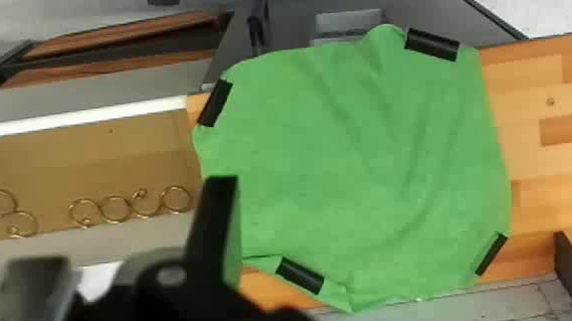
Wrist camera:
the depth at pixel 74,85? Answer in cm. 86.1 centimeters
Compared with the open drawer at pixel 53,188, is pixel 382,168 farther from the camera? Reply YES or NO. NO
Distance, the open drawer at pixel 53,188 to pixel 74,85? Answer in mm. 121 millimeters
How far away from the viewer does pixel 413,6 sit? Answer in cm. 98.7 centimeters
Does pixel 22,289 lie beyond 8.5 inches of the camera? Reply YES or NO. NO
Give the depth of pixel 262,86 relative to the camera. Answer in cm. 69.5 centimeters
